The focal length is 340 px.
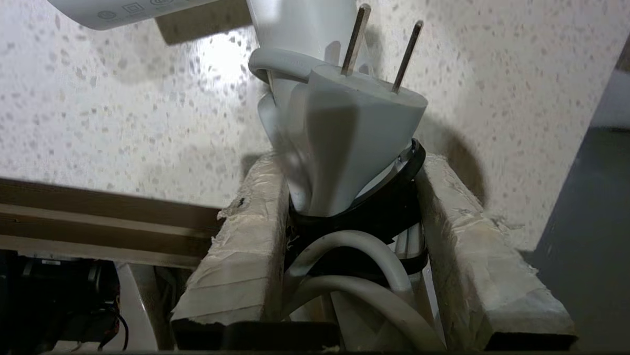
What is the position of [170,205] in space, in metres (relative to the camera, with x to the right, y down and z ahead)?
(-0.089, 0.017, 0.208)

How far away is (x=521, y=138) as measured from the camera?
0.23 m

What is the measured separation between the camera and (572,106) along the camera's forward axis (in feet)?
0.73

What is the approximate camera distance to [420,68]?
7.89 inches

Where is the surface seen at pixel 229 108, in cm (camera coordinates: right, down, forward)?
(-4.8, -3.9, 19.1)

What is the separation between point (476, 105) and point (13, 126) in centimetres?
26.8

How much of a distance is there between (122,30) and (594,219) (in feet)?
3.62

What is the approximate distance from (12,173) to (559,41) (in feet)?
1.11

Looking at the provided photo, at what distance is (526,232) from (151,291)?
0.89m

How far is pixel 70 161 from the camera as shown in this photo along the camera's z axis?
19.2 cm

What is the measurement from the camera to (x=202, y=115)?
0.627 ft

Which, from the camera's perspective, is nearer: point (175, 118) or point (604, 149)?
point (175, 118)

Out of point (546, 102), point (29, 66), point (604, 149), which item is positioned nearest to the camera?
point (29, 66)

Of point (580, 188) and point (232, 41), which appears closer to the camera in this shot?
point (232, 41)

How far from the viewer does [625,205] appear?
0.86 m

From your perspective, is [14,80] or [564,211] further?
[564,211]

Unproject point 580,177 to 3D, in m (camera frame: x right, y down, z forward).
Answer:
(0.698, -0.001, 0.852)

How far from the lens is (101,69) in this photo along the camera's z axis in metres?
0.18

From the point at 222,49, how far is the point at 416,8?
0.367 feet

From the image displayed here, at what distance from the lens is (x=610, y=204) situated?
862 millimetres

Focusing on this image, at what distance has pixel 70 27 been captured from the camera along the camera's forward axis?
17.1 cm

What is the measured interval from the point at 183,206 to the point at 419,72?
165 mm

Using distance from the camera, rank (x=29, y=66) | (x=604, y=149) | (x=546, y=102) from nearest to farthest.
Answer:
(x=29, y=66) < (x=546, y=102) < (x=604, y=149)
